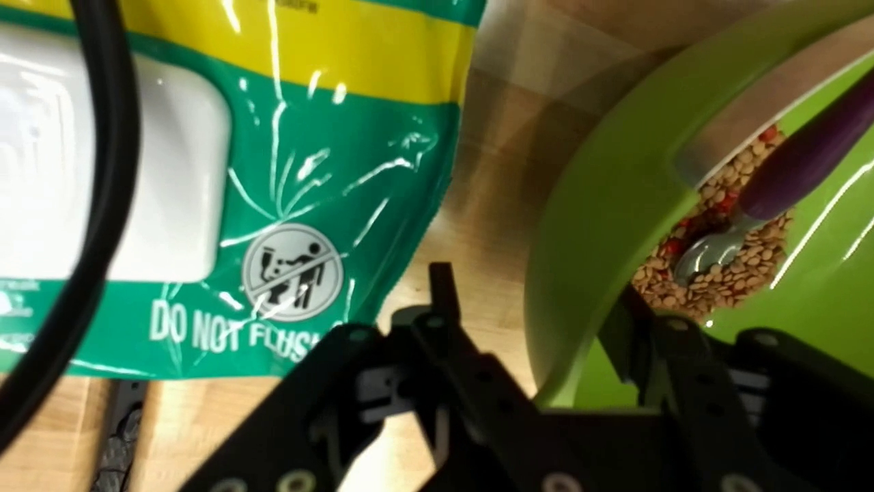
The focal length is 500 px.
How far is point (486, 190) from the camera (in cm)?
20.3
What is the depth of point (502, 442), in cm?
7.8
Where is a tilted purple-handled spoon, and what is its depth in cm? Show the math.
Position in the image: (804, 163)
Edge pixels: (763, 163), (798, 201)
Apparent span = sqrt((798 - 763)**2 + (201 - 163)**2) = 52 px
True span ~ 1.5 cm
Distance = focal length * true span / apparent span = 500 * 1.5 / 52 = 14.4 cm
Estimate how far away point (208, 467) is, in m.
0.08
